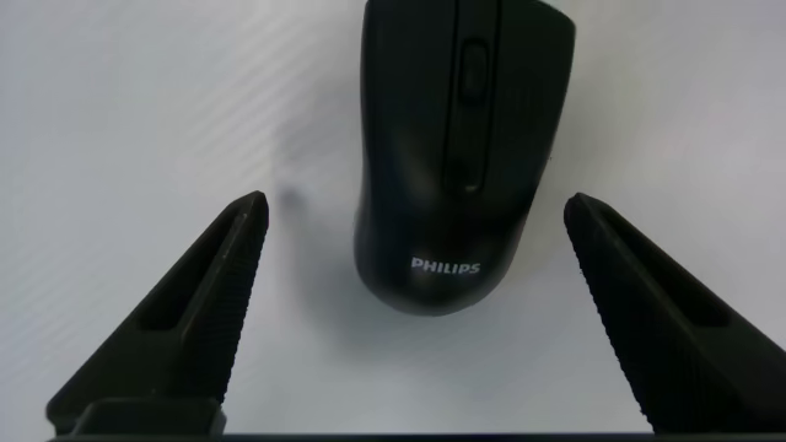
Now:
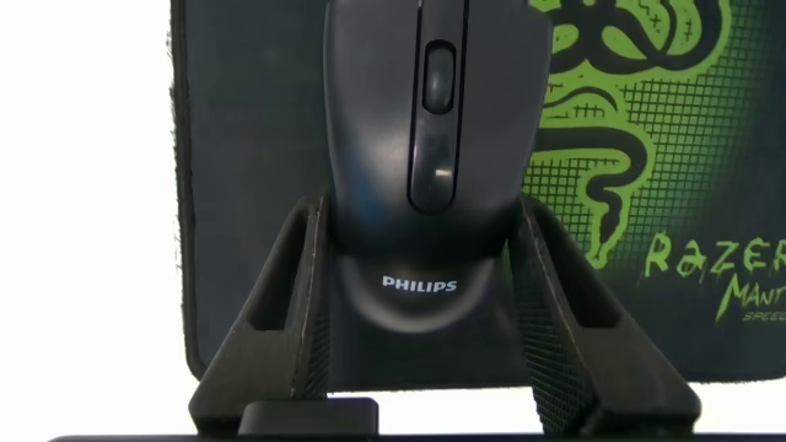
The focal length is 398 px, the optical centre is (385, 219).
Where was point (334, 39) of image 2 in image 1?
moved
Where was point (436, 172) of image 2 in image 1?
moved
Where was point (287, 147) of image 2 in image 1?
out of view
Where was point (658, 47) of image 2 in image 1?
out of view
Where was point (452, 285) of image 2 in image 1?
on the gripper
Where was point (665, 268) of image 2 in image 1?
out of view
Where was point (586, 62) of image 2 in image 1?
out of view
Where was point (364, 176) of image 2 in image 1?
moved
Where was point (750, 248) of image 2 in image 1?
out of view
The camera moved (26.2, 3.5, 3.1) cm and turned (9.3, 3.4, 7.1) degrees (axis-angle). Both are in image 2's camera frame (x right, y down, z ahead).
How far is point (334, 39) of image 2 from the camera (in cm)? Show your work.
Match in image 1: it moved, so can't triangulate
Estimated depth ≈ 9.2 cm
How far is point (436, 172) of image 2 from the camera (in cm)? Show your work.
Match in image 1: it moved, so can't triangulate
Estimated depth ≈ 9.5 cm
